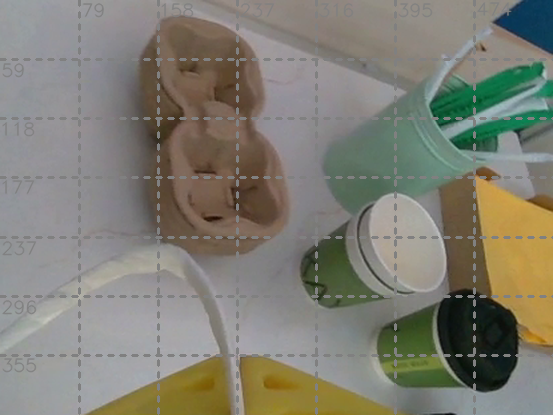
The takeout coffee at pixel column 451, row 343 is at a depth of 466 millimetres.
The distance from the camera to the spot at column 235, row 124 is 456 millimetres.
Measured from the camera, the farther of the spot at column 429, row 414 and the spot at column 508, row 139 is the spot at column 508, row 139.
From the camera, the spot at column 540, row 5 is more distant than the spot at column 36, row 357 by 331 millimetres.
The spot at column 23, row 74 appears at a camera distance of 449 millimetres.
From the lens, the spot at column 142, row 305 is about 435 millimetres away.
